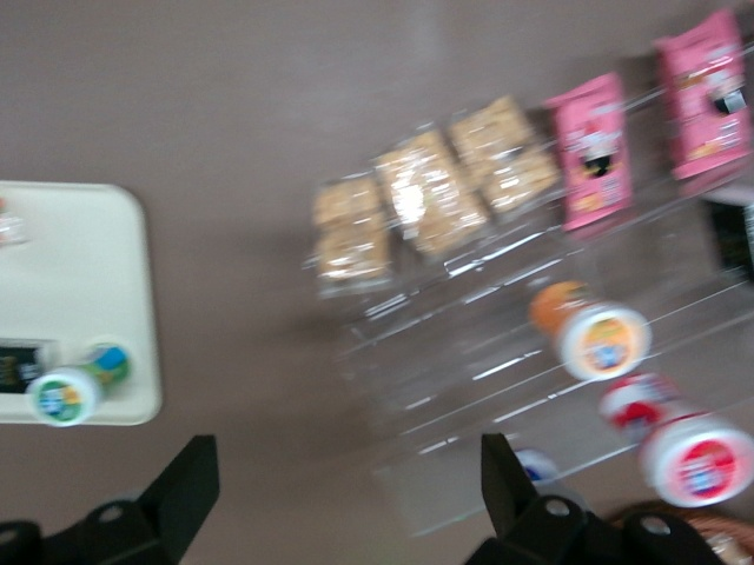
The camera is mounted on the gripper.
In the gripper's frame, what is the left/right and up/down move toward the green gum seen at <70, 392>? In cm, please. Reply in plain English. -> Go 28.2 centimeters to the left and 8.2 centimeters down.
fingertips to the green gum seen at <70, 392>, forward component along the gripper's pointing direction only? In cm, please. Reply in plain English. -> About 25.3 centimeters.
